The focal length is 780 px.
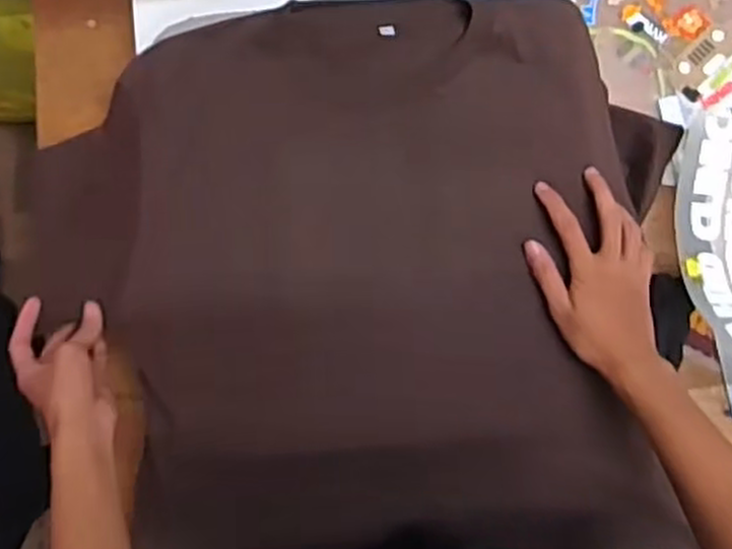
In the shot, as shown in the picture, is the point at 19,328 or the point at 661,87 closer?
the point at 19,328

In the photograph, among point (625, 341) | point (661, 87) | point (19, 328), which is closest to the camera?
point (625, 341)

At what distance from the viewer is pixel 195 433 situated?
0.74m

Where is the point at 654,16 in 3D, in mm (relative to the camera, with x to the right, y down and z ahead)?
(304, -273, 798)

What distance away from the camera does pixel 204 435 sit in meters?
0.74

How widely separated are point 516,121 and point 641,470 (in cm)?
32.2

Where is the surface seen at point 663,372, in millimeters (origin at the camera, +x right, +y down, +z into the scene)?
(235, 75, 641)

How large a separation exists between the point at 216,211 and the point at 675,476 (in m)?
0.43

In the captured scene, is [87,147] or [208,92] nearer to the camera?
[208,92]

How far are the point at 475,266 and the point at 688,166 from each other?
0.23 meters

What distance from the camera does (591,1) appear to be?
0.79m

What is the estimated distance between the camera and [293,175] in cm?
72.0

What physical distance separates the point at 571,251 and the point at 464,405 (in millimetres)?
183

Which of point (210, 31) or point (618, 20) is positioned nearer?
point (210, 31)

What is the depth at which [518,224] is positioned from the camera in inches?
28.12

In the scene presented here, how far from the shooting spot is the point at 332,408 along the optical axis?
0.77m

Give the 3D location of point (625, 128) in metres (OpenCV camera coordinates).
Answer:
(0.263, -0.150, 0.781)

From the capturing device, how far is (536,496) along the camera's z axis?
74.7 cm

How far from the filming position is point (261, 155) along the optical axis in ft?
2.33

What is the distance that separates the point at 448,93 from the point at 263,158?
0.18 m

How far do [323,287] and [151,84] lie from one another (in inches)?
9.68

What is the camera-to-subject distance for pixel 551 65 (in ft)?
2.24

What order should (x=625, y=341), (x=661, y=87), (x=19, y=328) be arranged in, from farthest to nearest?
1. (x=661, y=87)
2. (x=19, y=328)
3. (x=625, y=341)
